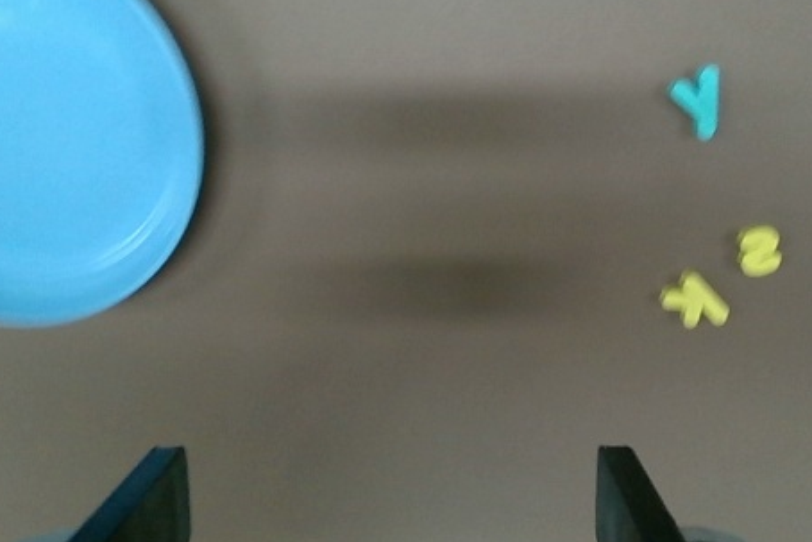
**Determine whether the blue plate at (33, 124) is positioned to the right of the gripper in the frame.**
No

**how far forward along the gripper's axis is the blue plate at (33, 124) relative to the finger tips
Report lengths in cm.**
18 cm or so.

